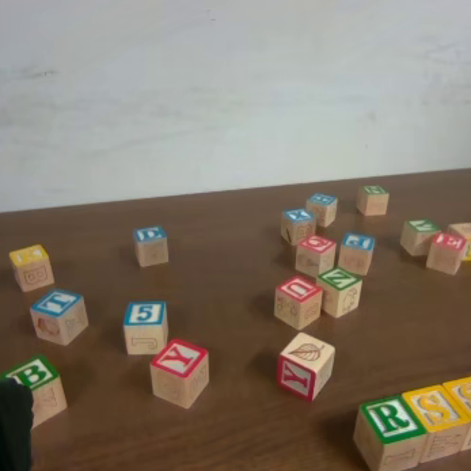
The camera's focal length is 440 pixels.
How much is the width of the blue-lettered cube at [144, 325], in m? Just the number.
0.033
Out of the yellow-faced cube at [29, 258] and the blue-lettered cube at [144, 325], which one is the farther away?
yellow-faced cube
